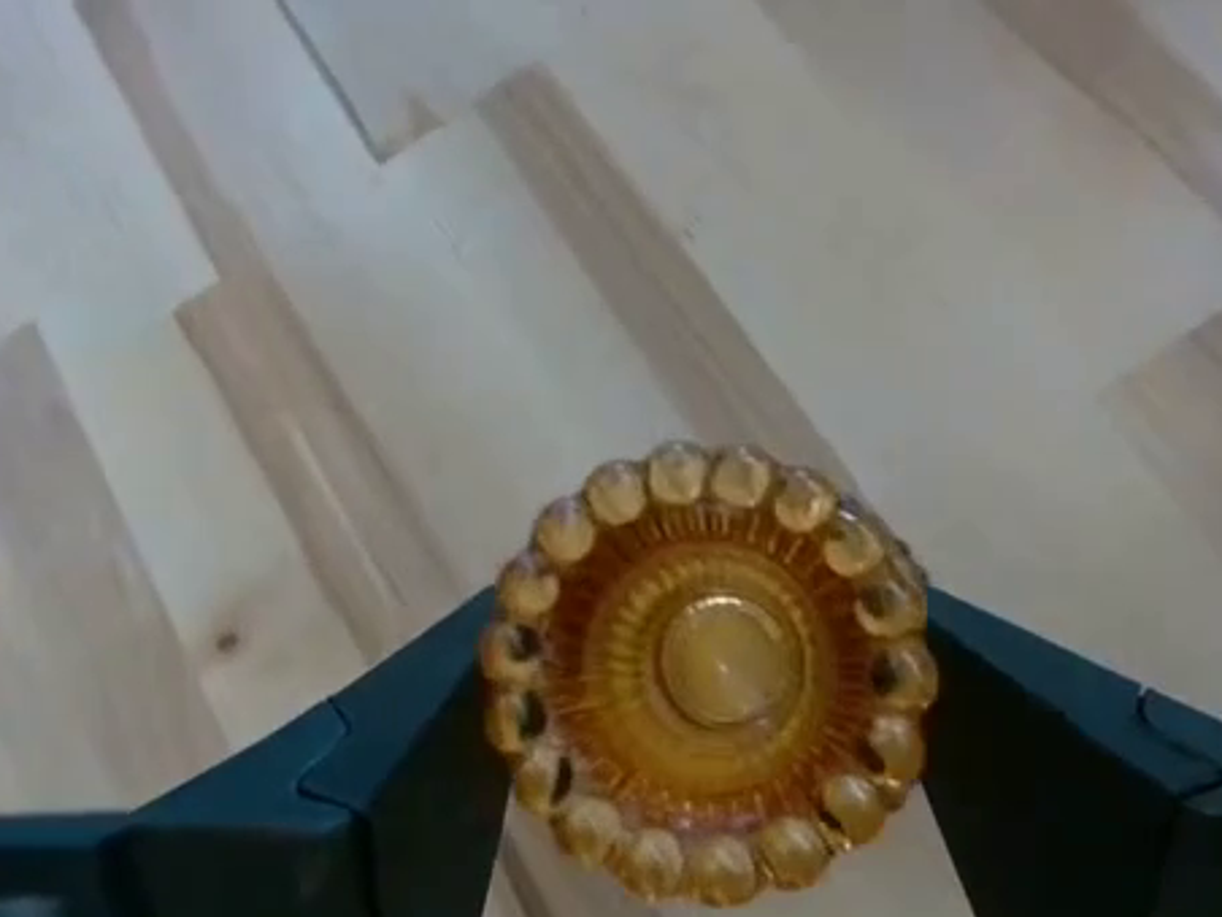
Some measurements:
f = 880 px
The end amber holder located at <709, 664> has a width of 4.4 centimeters.
